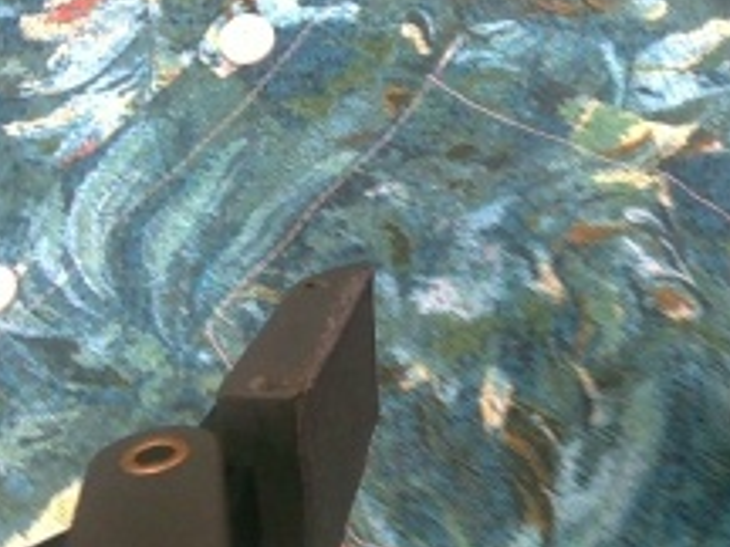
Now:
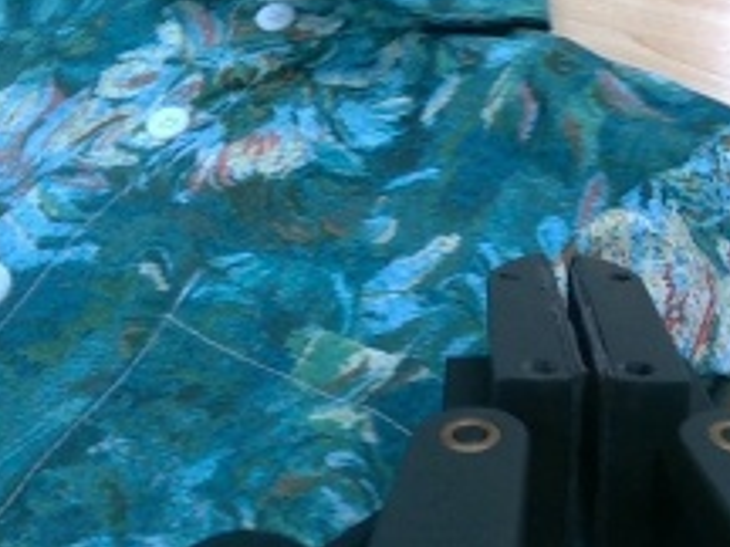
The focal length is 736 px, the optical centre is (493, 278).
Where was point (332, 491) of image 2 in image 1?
[634, 243]
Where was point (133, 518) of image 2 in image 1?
[416, 260]
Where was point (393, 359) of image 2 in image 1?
[682, 131]
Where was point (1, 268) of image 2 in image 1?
[264, 23]
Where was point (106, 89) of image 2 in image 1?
out of view
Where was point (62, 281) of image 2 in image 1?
[324, 39]
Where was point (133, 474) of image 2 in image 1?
[414, 218]
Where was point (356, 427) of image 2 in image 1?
[652, 188]
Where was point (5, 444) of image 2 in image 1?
[279, 186]
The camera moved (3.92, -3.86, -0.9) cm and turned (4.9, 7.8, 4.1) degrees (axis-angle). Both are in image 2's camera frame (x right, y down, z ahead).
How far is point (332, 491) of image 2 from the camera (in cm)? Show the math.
Match in image 1: (634, 243)
Lens distortion: small
Corrected for the turn = (634, 243) rotated by (-4.9, -7.8, -4.1) degrees = (532, 300)
Shift in x = 532 - 332 = 200 px
Pixels from centre = 532 - 493 = 39 px
Depth = (focal length · move right - pixels from centre · move ahead) / shift = (736 · 3.92 - 39 · (-0.9)) / 200 = (2885.12 - (-35.1)) / 200 = 2920.22 / 200 = 14.6 cm
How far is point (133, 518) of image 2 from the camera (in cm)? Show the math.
Match in image 1: (416, 260)
Lens distortion: small
Corrected for the turn = (416, 260) rotated by (-4.9, -7.8, -4.1) degrees = (314, 333)
Shift in y = 333 - 518 = -185 px
Pixels from centre = 333 - 278 = 55 px
Depth = (focal length · move down - pixels from centre · move ahead) / shift = (736 · (-3.86) - 55 · (-0.9)) / (-185) = (-2840.96 - (-49.5)) / (-185) = -2791.46 / (-185) = 15.1 cm
